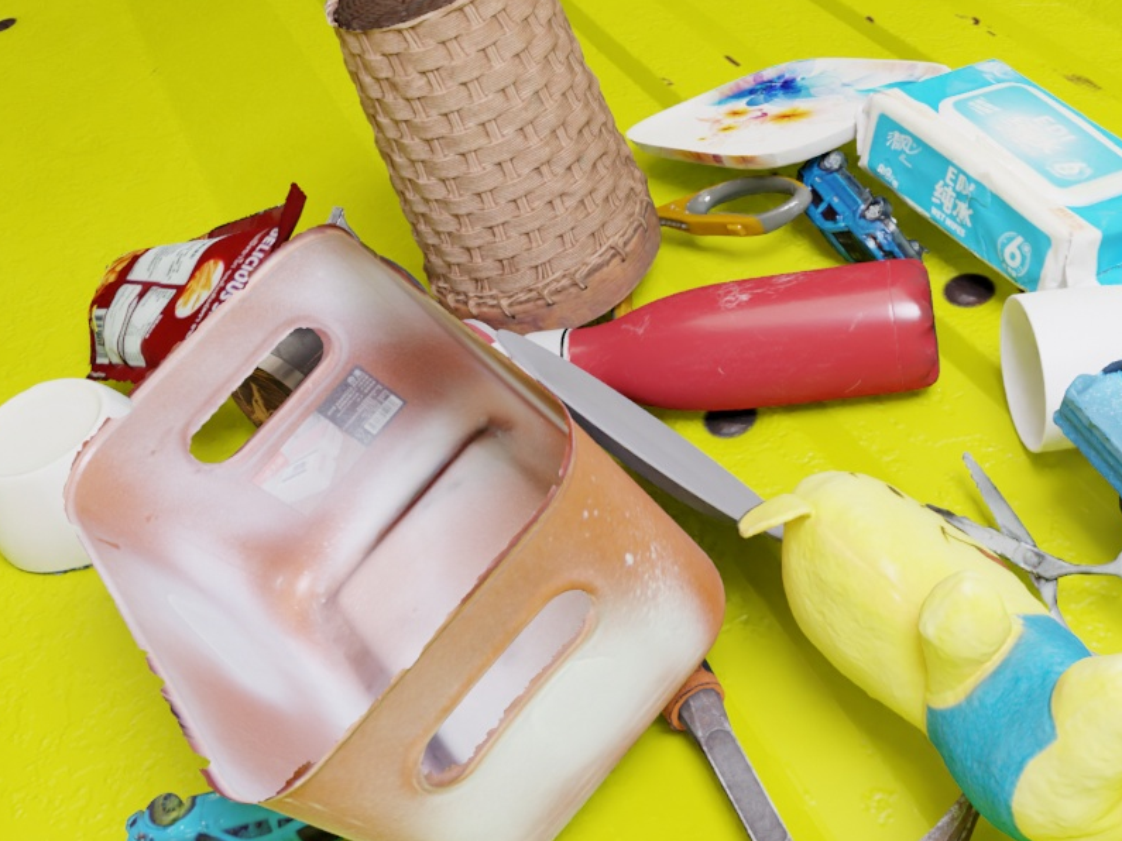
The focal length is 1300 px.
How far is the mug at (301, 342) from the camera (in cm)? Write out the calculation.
Edge pixels: (355, 233), (252, 423)
Actual span across the view ≈ 12.9 cm
Span in the image = √((355 - 252)² + (423 - 233)²) = 216 px
Distance from the camera = focal length · actual span / span in the image = 1300 · 12.9 / 216 = 77.6 cm
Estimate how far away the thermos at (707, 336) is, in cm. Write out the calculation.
Edge pixels: (526, 336), (931, 285)
Actual span across the view ≈ 22.9 cm
Span in the image = √((931 - 526)² + (336 - 285)²) = 408 px
Distance from the camera = focal length · actual span / span in the image = 1300 · 22.9 / 408 = 73.0 cm
